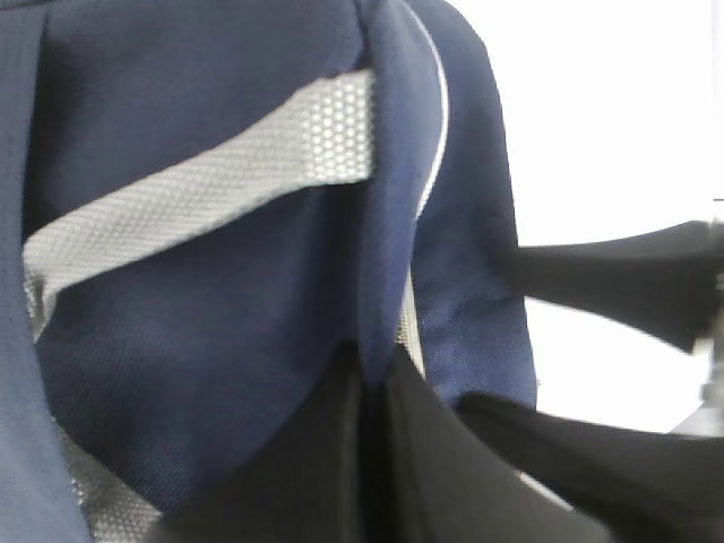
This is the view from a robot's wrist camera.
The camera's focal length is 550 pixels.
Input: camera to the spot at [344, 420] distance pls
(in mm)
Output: The spot at [344, 420] sits about 85 millimetres away.
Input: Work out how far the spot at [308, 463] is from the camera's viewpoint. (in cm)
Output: 7.2 centimetres.
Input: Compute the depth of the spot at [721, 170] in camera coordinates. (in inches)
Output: 29.3 inches.
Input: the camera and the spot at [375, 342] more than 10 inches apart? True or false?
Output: False.
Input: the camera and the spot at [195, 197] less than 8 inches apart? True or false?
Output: True.
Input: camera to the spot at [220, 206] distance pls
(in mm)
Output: 117 millimetres.
